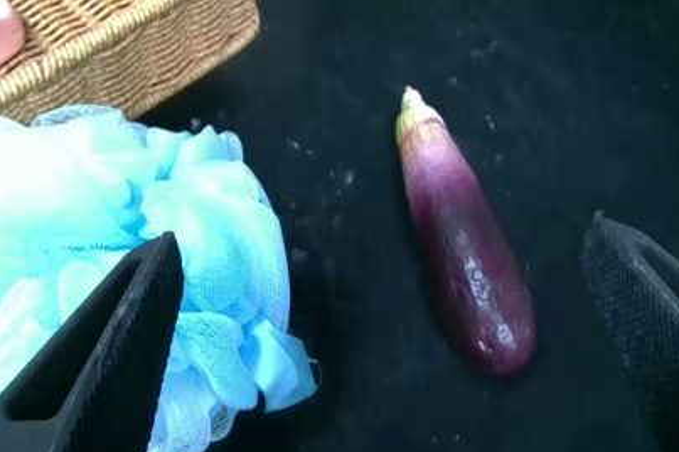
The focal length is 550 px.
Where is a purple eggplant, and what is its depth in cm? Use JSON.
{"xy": [465, 255], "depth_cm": 26.2}
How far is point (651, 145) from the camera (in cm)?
34.7
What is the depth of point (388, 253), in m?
0.291
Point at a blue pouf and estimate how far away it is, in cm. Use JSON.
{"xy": [78, 248], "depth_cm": 16.6}
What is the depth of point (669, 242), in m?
0.322
